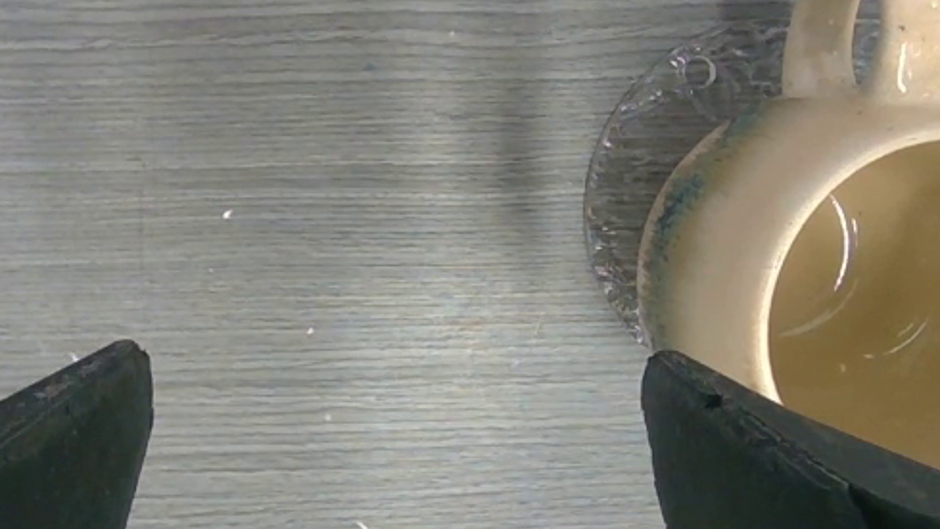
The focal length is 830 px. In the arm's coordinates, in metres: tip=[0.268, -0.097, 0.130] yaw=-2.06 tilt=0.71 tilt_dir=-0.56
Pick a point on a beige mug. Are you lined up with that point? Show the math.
Beige mug: at (919, 298)
Going straight down, the gripper lands at: (377, 258)
Error right in the picture ≈ 0.153 m
Error up in the picture ≈ -0.006 m
Picture right, in the arm's axes = (cos(yaw), sin(yaw)) = (cos(-2.06), sin(-2.06)) = (-0.470, -0.883)
Picture up, in the arm's axes = (-sin(yaw), cos(yaw)) = (0.883, -0.470)
Move = error right * picture right + error up * picture up = 0.153 * (-0.470, -0.883) + (-0.006) * (0.883, -0.470) = (-0.077, -0.132) m
Goal = tip + move = (0.268, -0.097) + (-0.077, -0.132) = (0.191, -0.229) m
Distance to move = sqrt((-0.077)^2 + (-0.132)^2) = 0.153 m
Lined up (within 0.02 m)? 0.153 >= 0.02, so no
